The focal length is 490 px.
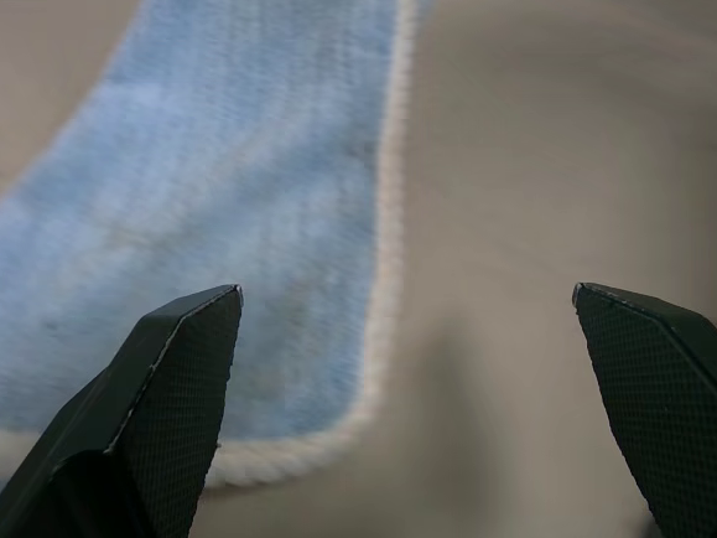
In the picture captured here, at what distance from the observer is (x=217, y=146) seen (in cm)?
18.6

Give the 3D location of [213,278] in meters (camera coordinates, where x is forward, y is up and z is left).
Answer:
(0.147, -0.003, 0.044)

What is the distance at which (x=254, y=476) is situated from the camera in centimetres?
11.4

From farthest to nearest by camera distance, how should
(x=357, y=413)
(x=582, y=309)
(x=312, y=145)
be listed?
(x=312, y=145) → (x=357, y=413) → (x=582, y=309)

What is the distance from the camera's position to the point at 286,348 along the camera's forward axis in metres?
0.137

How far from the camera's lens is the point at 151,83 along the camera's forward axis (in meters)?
0.205

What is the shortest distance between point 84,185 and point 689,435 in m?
0.187

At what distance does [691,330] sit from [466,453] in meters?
0.069

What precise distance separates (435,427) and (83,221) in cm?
13.0

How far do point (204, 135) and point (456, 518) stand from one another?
0.157m

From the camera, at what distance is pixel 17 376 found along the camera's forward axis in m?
0.128

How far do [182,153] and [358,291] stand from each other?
90 mm

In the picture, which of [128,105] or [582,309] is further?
[128,105]

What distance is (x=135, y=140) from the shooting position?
7.40 inches

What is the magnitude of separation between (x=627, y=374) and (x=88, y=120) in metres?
0.209

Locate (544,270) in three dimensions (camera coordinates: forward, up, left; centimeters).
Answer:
(16.1, -0.1, -6.2)

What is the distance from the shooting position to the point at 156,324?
7.5 cm

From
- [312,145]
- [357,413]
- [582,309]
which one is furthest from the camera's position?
[312,145]

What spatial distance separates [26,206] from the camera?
6.56 inches

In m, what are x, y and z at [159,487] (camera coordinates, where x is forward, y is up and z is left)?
(0.065, -0.029, 0.027)

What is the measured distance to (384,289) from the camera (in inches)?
5.97

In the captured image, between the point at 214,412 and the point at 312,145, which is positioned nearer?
the point at 214,412

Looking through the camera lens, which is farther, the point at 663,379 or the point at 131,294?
the point at 131,294
